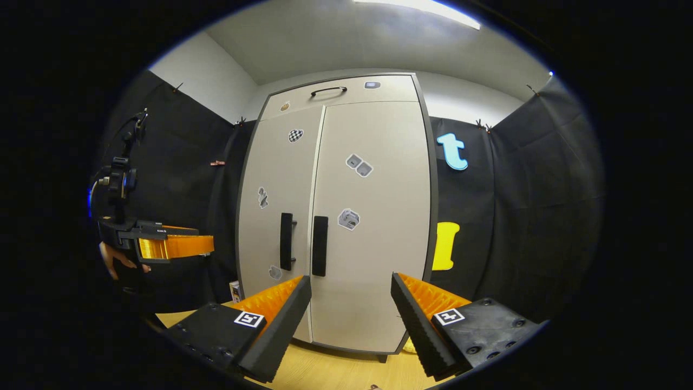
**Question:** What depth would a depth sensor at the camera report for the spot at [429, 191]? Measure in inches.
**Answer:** ~13.1 in.

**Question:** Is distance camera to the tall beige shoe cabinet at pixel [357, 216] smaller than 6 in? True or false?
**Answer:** False.

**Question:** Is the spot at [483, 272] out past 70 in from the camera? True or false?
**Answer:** False.

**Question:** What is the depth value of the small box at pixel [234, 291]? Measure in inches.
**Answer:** ~19.5 in.

